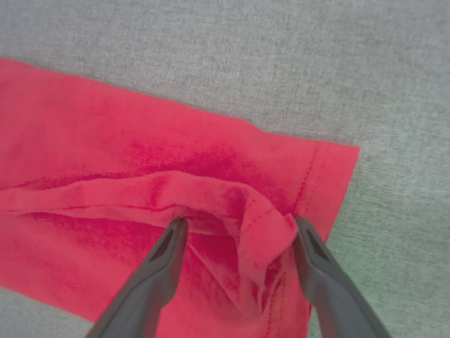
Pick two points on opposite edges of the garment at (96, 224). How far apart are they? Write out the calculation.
Physical size ≈ 12.9 cm
Opposite edges: (74, 313), (131, 91)
Size in pixels = √((131 - 74)² + (313 - 91)²) = 229 px
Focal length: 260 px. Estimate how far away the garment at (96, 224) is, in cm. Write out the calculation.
Distance = focal length × physical size / size in pixels = 260 × 12.9 / 229 = 14.6 cm
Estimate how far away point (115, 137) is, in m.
0.132
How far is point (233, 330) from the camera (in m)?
0.124
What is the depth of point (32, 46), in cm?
15.3
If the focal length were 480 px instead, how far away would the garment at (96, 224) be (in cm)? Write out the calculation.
Distance = focal length × physical size / size in pixels = 480 × 12.9 / 229 = 27.0 cm
